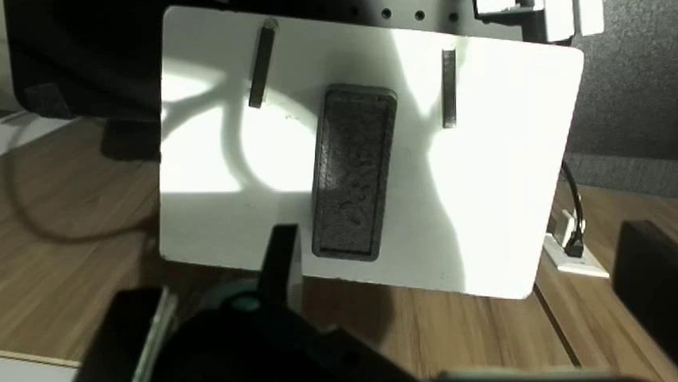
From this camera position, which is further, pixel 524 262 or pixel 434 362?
pixel 434 362

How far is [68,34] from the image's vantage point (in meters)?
0.478

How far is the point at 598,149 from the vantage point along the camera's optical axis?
19.17 inches

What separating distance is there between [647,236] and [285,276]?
0.090 m

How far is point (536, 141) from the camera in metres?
0.421

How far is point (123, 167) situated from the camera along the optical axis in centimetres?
111.8

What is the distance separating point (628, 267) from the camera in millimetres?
152

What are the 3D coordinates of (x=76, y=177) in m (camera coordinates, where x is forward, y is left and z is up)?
(1.041, 0.462, 0.024)

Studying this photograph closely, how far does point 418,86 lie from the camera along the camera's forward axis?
42.2cm

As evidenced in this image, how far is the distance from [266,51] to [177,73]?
0.071m

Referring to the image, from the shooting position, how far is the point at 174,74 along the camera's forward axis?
44.1 centimetres

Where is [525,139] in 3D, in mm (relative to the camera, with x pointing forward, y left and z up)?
(421, -136, 38)

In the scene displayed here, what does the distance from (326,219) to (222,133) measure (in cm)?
10.4

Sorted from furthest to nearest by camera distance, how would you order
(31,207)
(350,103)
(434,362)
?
(31,207), (434,362), (350,103)

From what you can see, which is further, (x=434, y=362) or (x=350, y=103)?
(x=434, y=362)

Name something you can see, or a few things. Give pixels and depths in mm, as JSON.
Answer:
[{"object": "dark grey block", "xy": [354, 175], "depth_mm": 430}, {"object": "wall outlet", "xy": [576, 265], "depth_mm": 952}]

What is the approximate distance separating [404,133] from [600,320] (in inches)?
20.89

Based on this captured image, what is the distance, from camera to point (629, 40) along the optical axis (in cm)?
46.1
